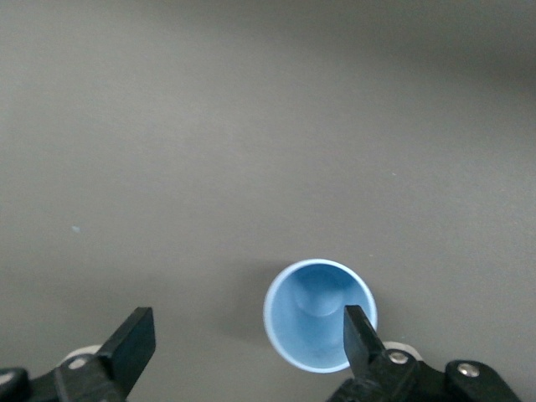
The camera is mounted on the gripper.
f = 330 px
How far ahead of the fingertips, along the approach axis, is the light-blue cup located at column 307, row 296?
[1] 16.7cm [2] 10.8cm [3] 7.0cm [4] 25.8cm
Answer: [1]
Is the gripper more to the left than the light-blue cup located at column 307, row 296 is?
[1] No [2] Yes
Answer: [2]
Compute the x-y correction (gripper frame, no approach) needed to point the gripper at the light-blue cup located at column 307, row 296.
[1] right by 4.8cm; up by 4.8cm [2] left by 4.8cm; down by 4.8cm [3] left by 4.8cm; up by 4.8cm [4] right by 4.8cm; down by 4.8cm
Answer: [4]
